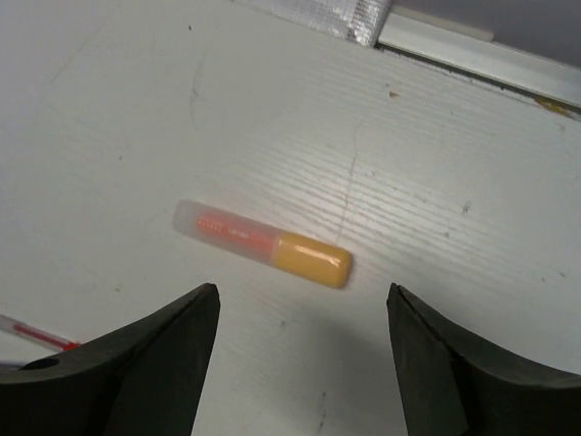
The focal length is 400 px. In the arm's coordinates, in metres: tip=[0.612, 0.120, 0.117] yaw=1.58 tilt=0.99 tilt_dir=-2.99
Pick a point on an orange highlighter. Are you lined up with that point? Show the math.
Orange highlighter: at (263, 243)
Spot straight below the gripper: (343, 290)
Offset right in the picture ≈ -0.048 m
Offset up in the picture ≈ 0.028 m
Picture right, in the arm's axes = (cos(yaw), sin(yaw)) = (cos(1.58), sin(1.58)) = (-0.009, 1.000)
Picture up, in the arm's axes = (-sin(yaw), cos(yaw)) = (-1.000, -0.009)
Move = offset right × picture right + offset up × picture up = -0.048 × (-0.009, 1.000) + 0.028 × (-1.000, -0.009) = (-0.028, -0.048) m
Target = tip + move = (0.612, 0.120) + (-0.028, -0.048) = (0.584, 0.072) m
Distance to move = √((-0.028)² + (-0.048)²) = 0.056 m
Lined up (within 0.02 m)? 0.056 ≥ 0.02, so no
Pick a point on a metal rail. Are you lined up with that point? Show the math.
Metal rail: at (523, 71)
Spot straight below the gripper: (343, 290)
Offset right in the picture ≈ 0.107 m
Offset up in the picture ≈ 0.131 m
Picture right, in the arm's axes = (cos(yaw), sin(yaw)) = (cos(1.58), sin(1.58)) = (-0.009, 1.000)
Picture up, in the arm's axes = (-sin(yaw), cos(yaw)) = (-1.000, -0.009)
Move = offset right × picture right + offset up × picture up = 0.107 × (-0.009, 1.000) + 0.131 × (-1.000, -0.009) = (-0.132, 0.106) m
Target = tip + move = (0.612, 0.120) + (-0.132, 0.106) = (0.480, 0.226) m
Distance to move = √((-0.132)² + 0.106²) = 0.169 m
Lined up (within 0.02 m)? 0.169 ≥ 0.02, so no
